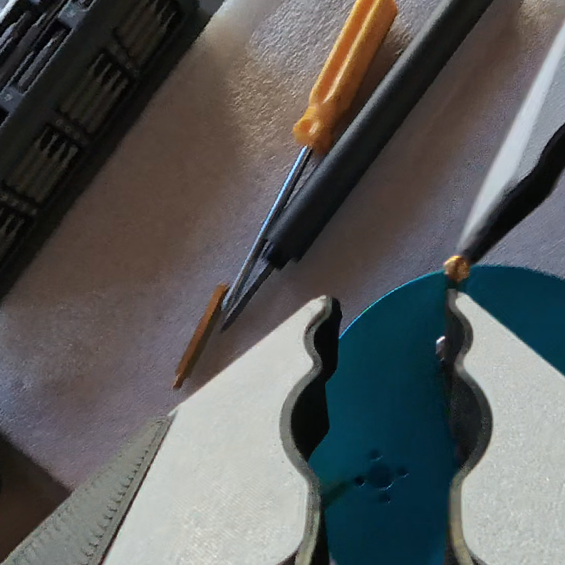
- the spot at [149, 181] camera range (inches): 10.5
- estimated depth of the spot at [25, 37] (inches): 10.0
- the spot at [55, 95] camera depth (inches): 9.9
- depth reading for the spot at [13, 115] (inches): 9.7
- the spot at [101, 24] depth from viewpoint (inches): 9.8
